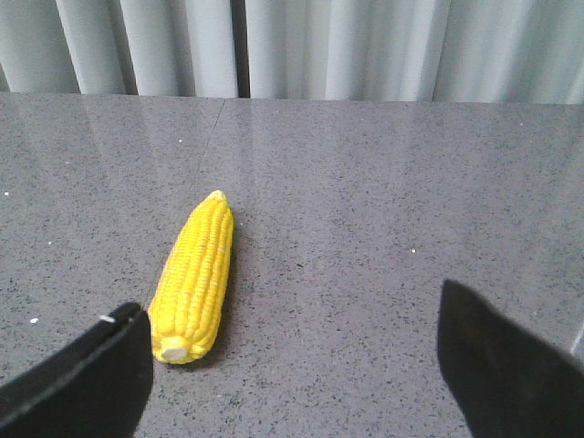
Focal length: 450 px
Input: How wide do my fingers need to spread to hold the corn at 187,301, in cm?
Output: 4.7 centimeters
